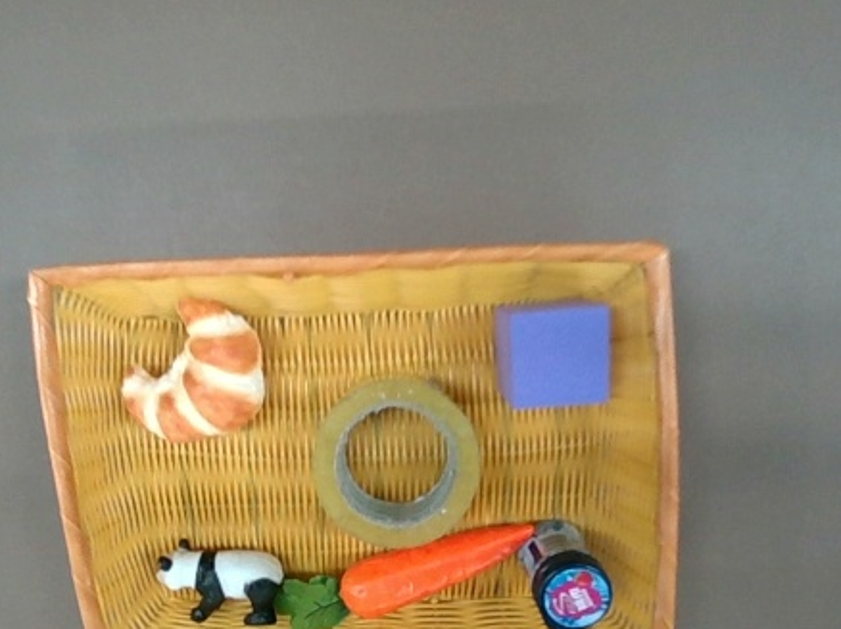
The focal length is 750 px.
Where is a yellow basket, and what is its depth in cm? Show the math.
Location: (342, 321)
Opposite edges: (56, 481), (676, 454)
Size in the image = √((676 - 56)² + (481 - 454)²) = 621 px
Real size ≈ 39.5 cm
Depth = focal length · real size / size in the image = 750 · 39.5 / 621 = 47.7 cm
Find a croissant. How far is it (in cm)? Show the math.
Location: (210, 392)
Opposite edges: (161, 436), (244, 321)
Size in the image = √((244 - 161)² + (436 - 321)²) = 142 px
Real size ≈ 9.5 cm
Depth = focal length · real size / size in the image = 750 · 9.5 / 142 = 50.2 cm
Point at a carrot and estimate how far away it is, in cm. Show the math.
Location: (381, 583)
Opposite edges: (343, 599), (522, 524)
Size in the image = √((522 - 343)² + (599 - 524)²) = 194 px
Real size ≈ 13.6 cm
Depth = focal length · real size / size in the image = 750 · 13.6 / 194 = 52.6 cm
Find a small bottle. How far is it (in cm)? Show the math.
Location: (573, 593)
Opposite edges: (532, 588), (598, 561)
Size in the image = √((598 - 532)² + (588 - 561)²) = 71 px
Real size ≈ 4.4 cm
Depth = focal length · real size / size in the image = 750 · 4.4 / 71 = 46.5 cm
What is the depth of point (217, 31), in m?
0.484
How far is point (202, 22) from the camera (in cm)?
48.4
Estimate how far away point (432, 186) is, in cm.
50.2
